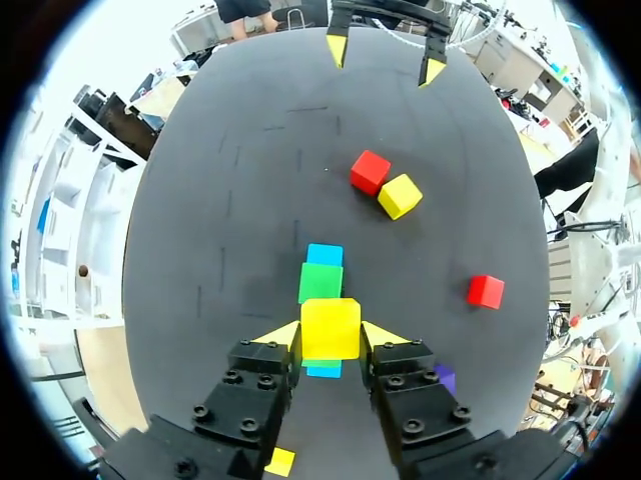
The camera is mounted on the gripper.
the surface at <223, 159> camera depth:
241 millimetres.
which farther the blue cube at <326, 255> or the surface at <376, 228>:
The surface at <376, 228>.
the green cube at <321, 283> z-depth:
148 millimetres.
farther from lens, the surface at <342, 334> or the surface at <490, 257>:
The surface at <490, 257>.
